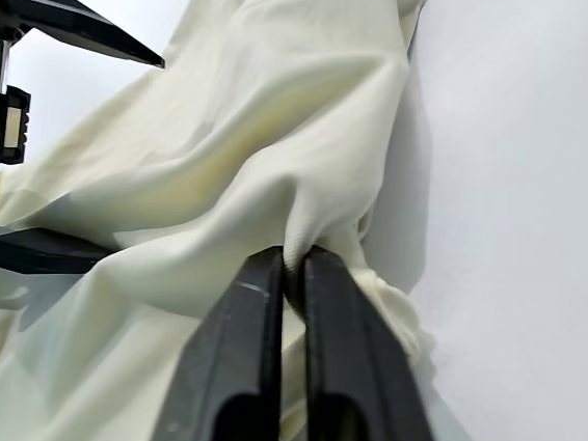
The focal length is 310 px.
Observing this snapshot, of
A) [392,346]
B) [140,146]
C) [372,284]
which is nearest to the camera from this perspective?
[392,346]

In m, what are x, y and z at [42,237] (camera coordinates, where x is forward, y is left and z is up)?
(0.154, 0.123, -0.008)

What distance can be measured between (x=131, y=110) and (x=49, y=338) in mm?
163

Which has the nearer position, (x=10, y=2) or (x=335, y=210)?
(x=335, y=210)

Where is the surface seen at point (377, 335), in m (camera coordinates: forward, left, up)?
(0.064, -0.017, -0.024)

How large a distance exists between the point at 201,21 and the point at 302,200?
0.224 m

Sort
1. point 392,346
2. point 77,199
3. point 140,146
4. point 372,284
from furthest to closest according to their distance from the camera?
point 140,146, point 77,199, point 372,284, point 392,346

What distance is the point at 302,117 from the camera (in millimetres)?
120

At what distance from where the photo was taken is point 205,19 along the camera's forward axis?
24.4cm

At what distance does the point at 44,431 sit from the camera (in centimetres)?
11.9

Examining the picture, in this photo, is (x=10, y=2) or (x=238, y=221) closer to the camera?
(x=238, y=221)

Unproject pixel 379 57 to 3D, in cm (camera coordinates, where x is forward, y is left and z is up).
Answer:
(12.1, -3.2, 6.1)

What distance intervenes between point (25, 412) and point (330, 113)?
0.174 metres

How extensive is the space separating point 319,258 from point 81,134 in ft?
0.756

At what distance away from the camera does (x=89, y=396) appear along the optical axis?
0.118 m

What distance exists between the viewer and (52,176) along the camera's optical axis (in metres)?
0.219

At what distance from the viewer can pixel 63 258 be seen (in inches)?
5.66

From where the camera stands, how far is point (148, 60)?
0.147 m

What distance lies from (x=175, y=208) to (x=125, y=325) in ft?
0.172

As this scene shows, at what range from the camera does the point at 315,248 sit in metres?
0.090

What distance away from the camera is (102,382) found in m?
0.119

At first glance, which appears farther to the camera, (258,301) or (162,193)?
(162,193)

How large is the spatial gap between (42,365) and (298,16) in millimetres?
189
